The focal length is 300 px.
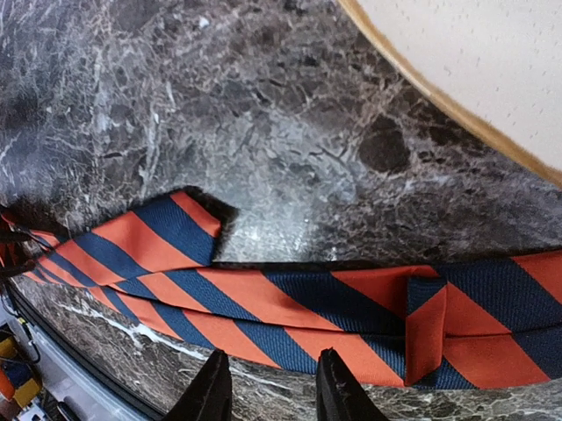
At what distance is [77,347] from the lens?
27.6 cm

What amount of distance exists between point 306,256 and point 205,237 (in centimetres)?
4.0

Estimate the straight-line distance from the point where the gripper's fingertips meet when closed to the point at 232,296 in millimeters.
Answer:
39

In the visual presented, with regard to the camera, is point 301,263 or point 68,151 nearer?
point 301,263

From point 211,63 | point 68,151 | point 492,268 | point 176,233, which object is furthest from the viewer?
point 68,151

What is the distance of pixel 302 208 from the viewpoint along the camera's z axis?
0.102 metres

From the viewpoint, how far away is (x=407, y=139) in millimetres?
81

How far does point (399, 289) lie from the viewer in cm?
9.3

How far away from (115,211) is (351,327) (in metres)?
0.132

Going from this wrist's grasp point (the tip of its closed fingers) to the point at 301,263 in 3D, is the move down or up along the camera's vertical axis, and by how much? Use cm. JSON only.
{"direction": "up", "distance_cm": 3.3}

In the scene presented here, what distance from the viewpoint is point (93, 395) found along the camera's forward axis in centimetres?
31.9

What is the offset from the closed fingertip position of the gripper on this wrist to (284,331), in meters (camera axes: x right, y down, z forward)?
(0.005, -0.002, 0.025)

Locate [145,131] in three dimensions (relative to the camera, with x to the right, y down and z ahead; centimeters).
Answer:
(-5.7, -3.6, 12.2)

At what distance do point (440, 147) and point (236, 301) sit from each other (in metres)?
0.099

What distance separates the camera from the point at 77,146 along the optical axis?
15.0 cm

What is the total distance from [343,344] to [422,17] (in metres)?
0.111

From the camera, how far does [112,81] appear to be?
4.82 inches

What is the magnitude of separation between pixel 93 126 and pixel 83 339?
0.235 m

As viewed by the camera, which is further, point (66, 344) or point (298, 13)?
point (66, 344)

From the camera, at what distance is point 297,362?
0.393ft

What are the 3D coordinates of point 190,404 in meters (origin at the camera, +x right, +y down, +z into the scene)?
(-0.020, 0.047, 0.061)

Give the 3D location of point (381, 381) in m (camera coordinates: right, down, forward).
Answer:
(0.044, 0.069, 0.103)

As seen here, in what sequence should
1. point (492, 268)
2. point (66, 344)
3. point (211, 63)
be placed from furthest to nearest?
point (66, 344), point (211, 63), point (492, 268)

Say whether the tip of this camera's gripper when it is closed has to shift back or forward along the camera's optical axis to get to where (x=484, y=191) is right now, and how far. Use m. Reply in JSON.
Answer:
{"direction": "back", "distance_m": 0.019}

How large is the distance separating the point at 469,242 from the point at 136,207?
144 millimetres

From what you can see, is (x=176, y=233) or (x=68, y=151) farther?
(x=68, y=151)

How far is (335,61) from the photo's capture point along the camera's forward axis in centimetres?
8.2
